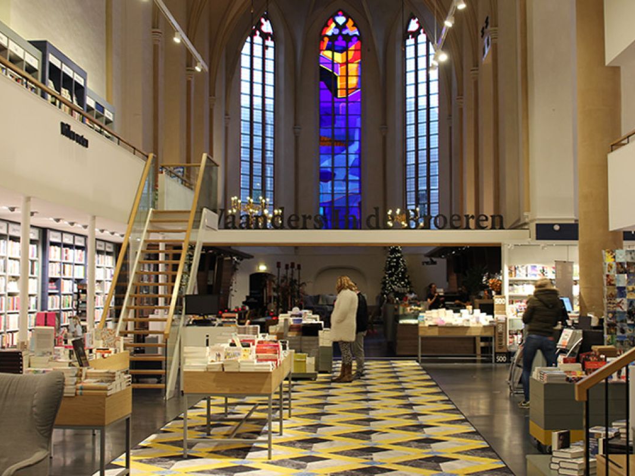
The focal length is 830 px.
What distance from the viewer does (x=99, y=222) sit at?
42.5ft

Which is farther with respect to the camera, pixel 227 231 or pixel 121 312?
pixel 227 231

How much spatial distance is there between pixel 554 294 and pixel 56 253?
330 inches

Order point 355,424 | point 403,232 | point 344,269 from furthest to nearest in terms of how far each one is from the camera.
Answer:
point 344,269 → point 403,232 → point 355,424

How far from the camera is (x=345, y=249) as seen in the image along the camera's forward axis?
104 feet

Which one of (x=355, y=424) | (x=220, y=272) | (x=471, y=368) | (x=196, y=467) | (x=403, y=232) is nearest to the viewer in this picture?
(x=196, y=467)

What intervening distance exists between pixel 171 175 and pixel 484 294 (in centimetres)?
756

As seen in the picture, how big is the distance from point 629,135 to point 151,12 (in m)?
13.1

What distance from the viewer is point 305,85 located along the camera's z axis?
32.7 metres

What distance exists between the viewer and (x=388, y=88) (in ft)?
106

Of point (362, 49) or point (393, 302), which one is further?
point (362, 49)

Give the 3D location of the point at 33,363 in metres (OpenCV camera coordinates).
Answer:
(-2.22, 0.98, 6.53)

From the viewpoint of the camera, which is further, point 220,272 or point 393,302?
point 220,272

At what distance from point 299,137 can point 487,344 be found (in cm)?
1801

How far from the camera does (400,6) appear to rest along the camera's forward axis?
31.7m

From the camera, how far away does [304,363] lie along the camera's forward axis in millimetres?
12657

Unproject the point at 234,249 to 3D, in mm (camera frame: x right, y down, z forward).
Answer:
(-2592, 361, 25866)

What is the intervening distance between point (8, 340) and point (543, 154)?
11739 mm

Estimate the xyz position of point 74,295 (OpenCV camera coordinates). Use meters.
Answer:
(-4.25, 1.01, 14.61)

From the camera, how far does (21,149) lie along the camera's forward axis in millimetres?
9276

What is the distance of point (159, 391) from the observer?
11.3 meters

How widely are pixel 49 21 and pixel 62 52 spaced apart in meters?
0.52

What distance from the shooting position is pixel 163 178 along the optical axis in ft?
46.3
